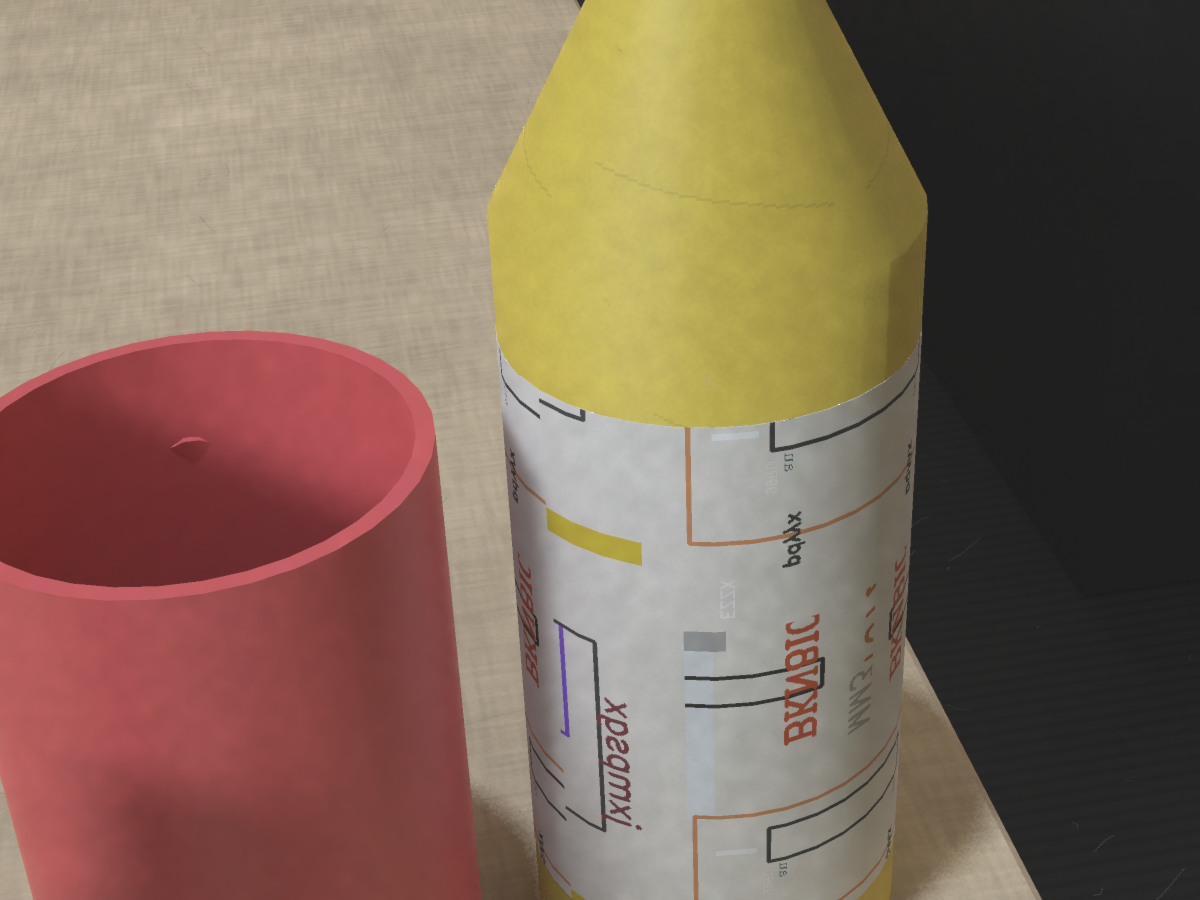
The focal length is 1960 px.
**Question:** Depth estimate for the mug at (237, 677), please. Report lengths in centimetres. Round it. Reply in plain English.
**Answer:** The estimated depth of the mug at (237, 677) from the camera is 27 cm.

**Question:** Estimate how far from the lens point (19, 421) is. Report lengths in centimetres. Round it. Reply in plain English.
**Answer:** The range from the camera to point (19, 421) is 31 cm.

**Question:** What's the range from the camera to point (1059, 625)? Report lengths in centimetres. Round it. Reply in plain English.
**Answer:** From the look of it, point (1059, 625) is 151 cm from the camera.

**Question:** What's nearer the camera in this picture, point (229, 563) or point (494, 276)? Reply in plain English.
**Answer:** Of point (229, 563) and point (494, 276), the camera is closer to point (494, 276).

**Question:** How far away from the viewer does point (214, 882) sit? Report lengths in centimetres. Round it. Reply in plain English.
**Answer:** Along the camera's viewing axis, point (214, 882) is 29 cm out.

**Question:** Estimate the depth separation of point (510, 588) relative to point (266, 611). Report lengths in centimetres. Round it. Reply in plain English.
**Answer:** Subtracting the depth of point (266, 611) from that of point (510, 588) gives 19 cm.

